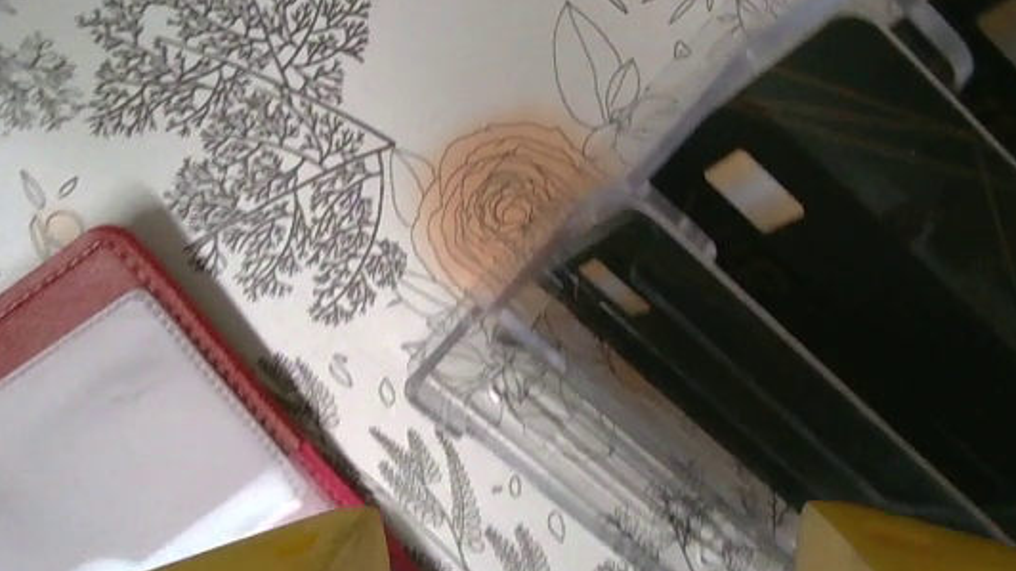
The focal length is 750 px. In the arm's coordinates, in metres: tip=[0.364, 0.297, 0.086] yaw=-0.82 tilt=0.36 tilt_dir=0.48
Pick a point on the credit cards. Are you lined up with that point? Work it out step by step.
Credit cards: at (885, 295)
Spot straight below the gripper: (556, 393)
Offset right in the picture ≈ 0.034 m
Offset up in the picture ≈ 0.030 m
Picture right, in the arm's axes = (cos(yaw), sin(yaw)) = (cos(-0.82), sin(-0.82)) = (0.682, -0.731)
Picture up, in the arm's axes = (-sin(yaw), cos(yaw)) = (0.731, 0.682)
Move = offset right * picture right + offset up * picture up = 0.034 * (0.682, -0.731) + 0.030 * (0.731, 0.682) = (0.045, -0.004) m
Goal = tip + move = (0.364, 0.297) + (0.045, -0.004) = (0.409, 0.293) m
Length of the move = sqrt(0.045^2 + (-0.004)^2) = 0.045 m
Lined up (within 0.02 m)? 0.045 >= 0.02, so no
